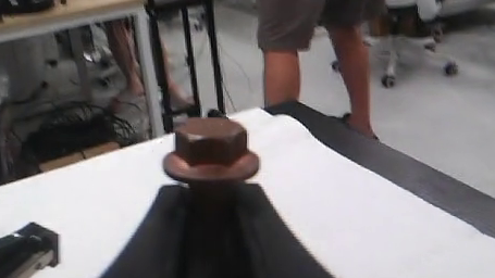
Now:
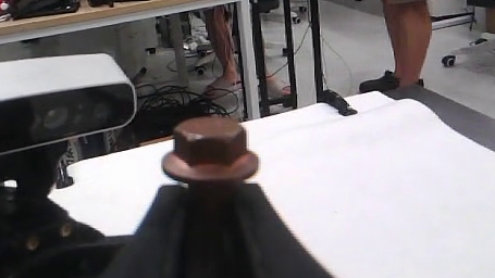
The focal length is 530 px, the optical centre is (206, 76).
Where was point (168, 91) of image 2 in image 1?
[69, 107]
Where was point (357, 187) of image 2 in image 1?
hidden
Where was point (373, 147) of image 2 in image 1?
hidden
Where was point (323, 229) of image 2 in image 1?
hidden
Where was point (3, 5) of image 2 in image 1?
out of view
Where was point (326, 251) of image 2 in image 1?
hidden
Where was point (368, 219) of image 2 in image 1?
hidden
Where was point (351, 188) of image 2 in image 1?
hidden
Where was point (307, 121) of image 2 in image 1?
hidden
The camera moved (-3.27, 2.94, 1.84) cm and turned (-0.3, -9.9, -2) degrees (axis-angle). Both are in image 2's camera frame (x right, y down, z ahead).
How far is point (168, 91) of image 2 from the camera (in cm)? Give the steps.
Match in image 1: (69, 107)
Lens distortion: small
Corrected for the turn = (69, 107) rotated by (0.3, 9.9, 2) degrees = (163, 100)
Parallax in y = 100 − 91 = 9 px, too small to triangulate
Estimated depth ≈ 278.5 cm
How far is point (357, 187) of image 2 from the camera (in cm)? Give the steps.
Match in image 1: hidden, so can't triangulate
Estimated depth ≈ 59.2 cm
